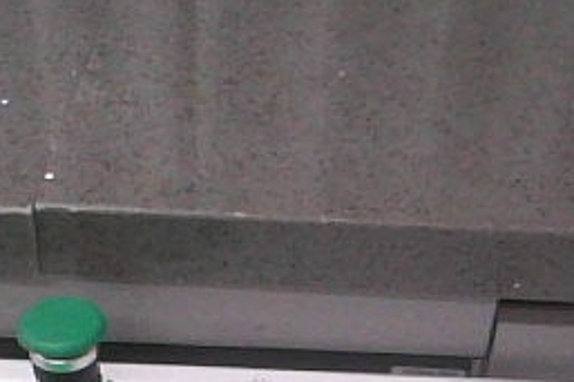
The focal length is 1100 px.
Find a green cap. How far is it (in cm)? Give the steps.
Location: (61, 327)
Opposite edges: (18, 328), (106, 328)
Size in the image = 106 − 18 = 88 px
Real size ≈ 3.7 cm
Distance = focal length × real size / size in the image = 1100 × 3.7 / 88 = 46.2 cm
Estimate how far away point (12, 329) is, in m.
0.579
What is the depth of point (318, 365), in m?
0.581
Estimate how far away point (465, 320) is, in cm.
56.0
